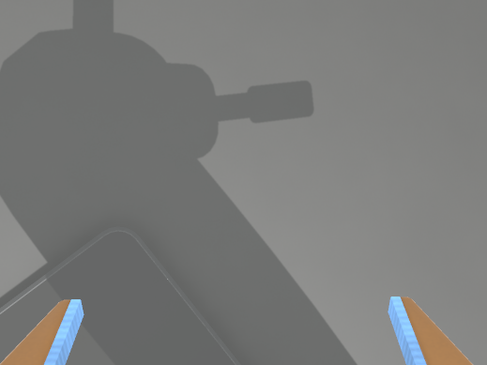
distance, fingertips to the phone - 0.098 m.
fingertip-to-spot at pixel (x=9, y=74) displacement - Left by 0.093 m, up by 0.022 m, forward by 0.115 m.
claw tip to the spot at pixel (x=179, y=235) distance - 0.103 m.
